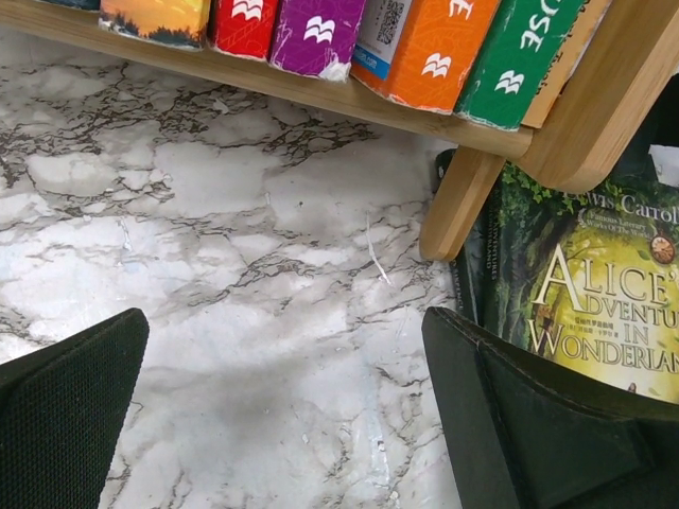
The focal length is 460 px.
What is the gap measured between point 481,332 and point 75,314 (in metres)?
0.179

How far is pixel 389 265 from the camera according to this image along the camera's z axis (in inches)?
10.18

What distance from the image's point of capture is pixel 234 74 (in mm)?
154

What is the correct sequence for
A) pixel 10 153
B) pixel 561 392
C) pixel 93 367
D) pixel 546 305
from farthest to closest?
pixel 546 305, pixel 10 153, pixel 93 367, pixel 561 392

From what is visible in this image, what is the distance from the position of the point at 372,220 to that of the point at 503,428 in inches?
6.96

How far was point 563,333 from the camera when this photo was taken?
0.246 m

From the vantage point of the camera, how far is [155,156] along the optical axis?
0.757ft

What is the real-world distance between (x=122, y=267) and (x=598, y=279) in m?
0.250

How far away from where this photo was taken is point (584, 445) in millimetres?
68

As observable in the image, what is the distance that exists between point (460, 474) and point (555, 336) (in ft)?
0.492

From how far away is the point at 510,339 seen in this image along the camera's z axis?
9.36 inches

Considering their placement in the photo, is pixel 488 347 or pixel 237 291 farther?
pixel 237 291

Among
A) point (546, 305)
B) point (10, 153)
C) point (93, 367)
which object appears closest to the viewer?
point (93, 367)

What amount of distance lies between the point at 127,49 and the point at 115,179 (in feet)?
0.297

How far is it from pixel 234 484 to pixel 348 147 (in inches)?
7.32

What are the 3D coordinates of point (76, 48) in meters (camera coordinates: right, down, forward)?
(-0.137, -0.108, 0.230)

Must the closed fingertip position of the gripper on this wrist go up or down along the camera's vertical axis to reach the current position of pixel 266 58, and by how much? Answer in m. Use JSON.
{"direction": "up", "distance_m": 0.077}

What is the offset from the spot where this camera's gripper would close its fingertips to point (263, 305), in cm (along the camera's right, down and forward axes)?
(-2.1, 0.6, 8.4)

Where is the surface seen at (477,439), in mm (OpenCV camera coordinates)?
(31, 42, 106)

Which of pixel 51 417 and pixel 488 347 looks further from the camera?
pixel 488 347

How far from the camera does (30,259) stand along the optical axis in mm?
203

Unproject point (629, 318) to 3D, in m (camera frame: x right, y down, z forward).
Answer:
(0.158, 0.035, 0.260)

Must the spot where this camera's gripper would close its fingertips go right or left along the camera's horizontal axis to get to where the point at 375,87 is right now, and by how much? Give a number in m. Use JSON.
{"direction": "right", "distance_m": 0.029}

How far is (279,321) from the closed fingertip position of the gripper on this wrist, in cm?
8.7

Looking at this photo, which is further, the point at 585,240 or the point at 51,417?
the point at 585,240

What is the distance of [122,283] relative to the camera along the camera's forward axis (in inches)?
8.39

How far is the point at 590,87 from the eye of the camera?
0.159m
